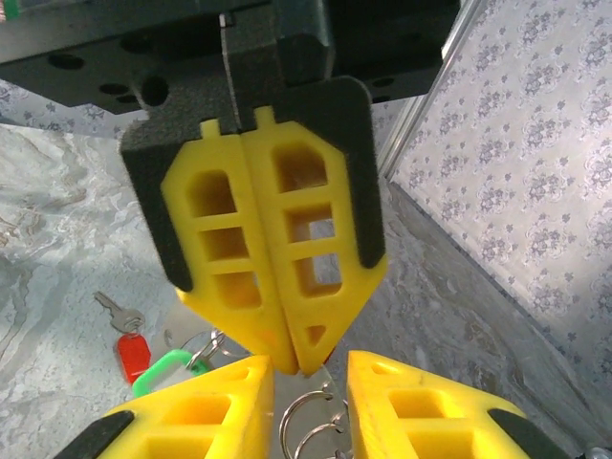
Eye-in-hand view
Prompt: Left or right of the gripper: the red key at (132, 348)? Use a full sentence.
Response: To reach the red key at (132, 348), the hand has to go left.

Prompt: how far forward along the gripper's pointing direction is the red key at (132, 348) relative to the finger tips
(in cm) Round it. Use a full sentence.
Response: The forward distance from the fingertips along the gripper's axis to the red key at (132, 348) is 16 centimeters.

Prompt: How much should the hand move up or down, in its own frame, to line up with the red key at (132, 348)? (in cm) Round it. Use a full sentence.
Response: The up/down move of the end effector in its own frame that lines it up with the red key at (132, 348) is 14 centimeters down.

